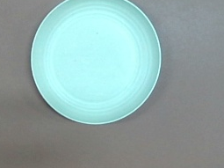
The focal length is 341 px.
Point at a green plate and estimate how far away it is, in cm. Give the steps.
Pixel: (96, 58)
Endpoints: (30, 58), (161, 58)
Size in pixels = 161 − 30 = 131 px
True size ≈ 22.8 cm
Distance = focal length × true size / size in pixels = 341 × 22.8 / 131 = 59.3 cm
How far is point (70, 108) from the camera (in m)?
0.615
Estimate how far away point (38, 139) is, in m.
0.637
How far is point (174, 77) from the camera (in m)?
0.606
